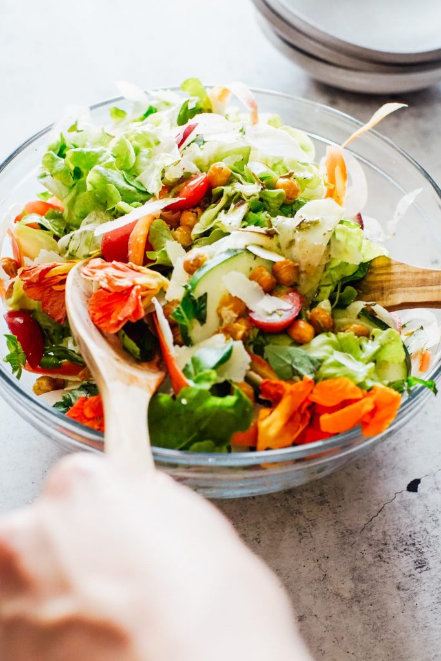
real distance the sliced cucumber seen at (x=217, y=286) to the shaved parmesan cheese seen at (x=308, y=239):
6.7 cm.
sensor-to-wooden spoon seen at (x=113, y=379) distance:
51.2 cm.
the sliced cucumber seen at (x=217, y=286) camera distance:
54.7 cm.
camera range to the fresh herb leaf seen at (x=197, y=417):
50.7 cm.
